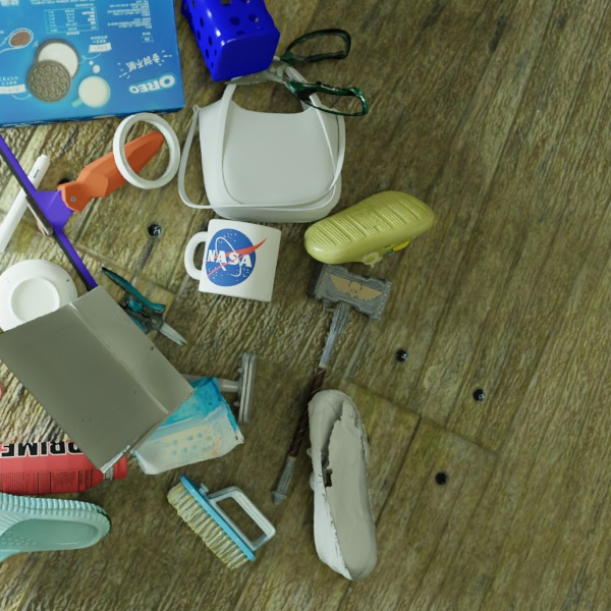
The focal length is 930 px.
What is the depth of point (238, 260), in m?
1.13
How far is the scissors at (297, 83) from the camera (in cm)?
120.9
